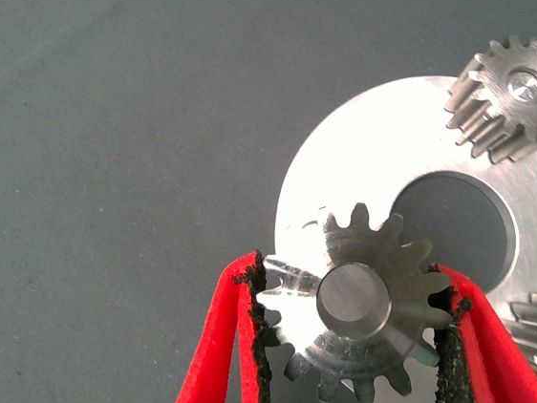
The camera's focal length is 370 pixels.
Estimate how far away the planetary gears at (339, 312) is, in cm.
7.7
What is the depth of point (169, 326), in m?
0.138
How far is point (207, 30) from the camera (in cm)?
17.1
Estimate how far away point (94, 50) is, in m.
0.168
